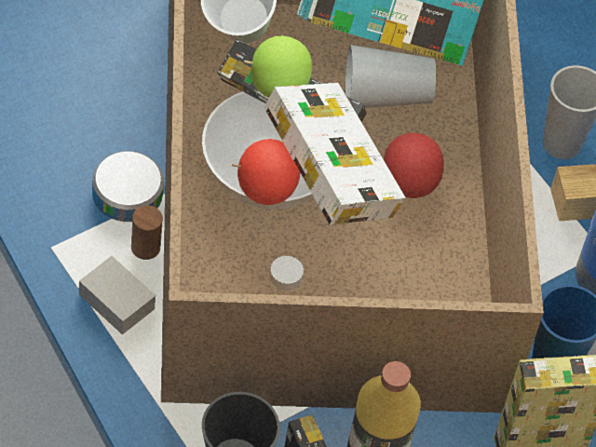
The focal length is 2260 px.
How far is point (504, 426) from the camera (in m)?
2.523
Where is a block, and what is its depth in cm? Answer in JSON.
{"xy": [116, 294], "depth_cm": 260.2}
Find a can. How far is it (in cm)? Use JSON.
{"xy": [127, 184], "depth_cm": 268.4}
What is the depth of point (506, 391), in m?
2.555
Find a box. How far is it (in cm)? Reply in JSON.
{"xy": [333, 153], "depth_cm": 257.2}
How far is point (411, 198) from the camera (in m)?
2.749
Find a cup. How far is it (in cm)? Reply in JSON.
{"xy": [566, 323], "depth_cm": 261.8}
